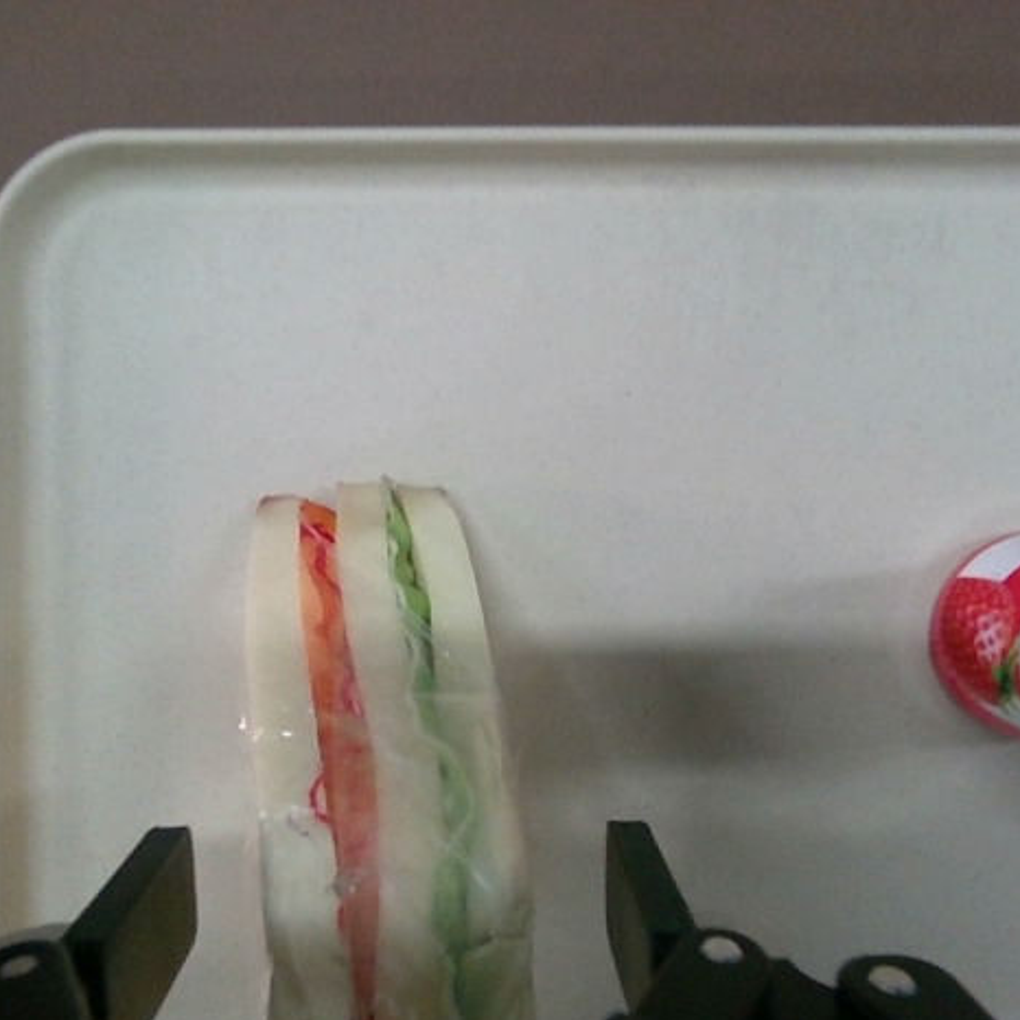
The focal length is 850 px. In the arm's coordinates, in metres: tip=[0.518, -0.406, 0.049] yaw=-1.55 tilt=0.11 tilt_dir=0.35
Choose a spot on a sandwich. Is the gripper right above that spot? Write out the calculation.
Sandwich: at (388, 767)
Going straight down, the gripper lands at: (392, 809)
Offset right in the picture ≈ 0.001 m
Offset up in the picture ≈ 0.012 m
Picture right, in the arm's axes = (cos(yaw), sin(yaw)) = (cos(-1.55), sin(-1.55)) = (0.021, -1.000)
Picture up, in the arm's axes = (-sin(yaw), cos(yaw)) = (1.000, 0.021)
Move = offset right × picture right + offset up × picture up = 0.001 × (0.021, -1.000) + 0.012 × (1.000, 0.021) = (0.012, -0.001) m
Target = tip + move = (0.518, -0.406) + (0.012, -0.001) = (0.530, -0.407) m
Length of the move = √(0.012² + (-0.001)²) = 0.012 m
Lined up (within 0.02 m)? 0.012 < 0.02, so yes
